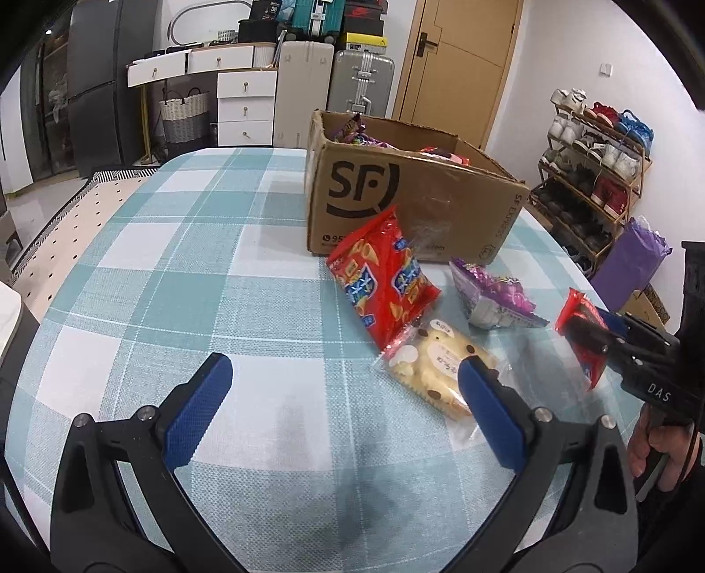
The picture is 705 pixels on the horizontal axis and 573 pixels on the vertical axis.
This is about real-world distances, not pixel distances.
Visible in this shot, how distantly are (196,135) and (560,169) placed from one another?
8.604 ft

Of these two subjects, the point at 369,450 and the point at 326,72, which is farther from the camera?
the point at 326,72

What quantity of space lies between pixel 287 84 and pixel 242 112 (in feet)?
1.193

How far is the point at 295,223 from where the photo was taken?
0.307m

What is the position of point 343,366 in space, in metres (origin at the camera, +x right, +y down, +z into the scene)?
(-0.002, 0.062, 0.183)

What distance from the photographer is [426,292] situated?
224mm

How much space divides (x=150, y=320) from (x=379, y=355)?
7.33 inches

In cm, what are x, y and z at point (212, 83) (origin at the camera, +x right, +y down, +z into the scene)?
(-98.7, -144.0, 144.7)

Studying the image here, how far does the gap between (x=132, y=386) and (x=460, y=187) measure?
0.308 metres

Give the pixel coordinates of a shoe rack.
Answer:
[591,176]

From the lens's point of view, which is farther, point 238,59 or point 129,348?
point 238,59

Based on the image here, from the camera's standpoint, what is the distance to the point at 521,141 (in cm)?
200.8

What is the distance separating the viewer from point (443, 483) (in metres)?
0.121

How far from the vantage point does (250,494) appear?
105mm

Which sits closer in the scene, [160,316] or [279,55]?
[160,316]

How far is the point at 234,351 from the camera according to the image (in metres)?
0.177

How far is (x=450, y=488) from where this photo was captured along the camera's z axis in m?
0.118

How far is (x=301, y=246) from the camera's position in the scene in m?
0.277
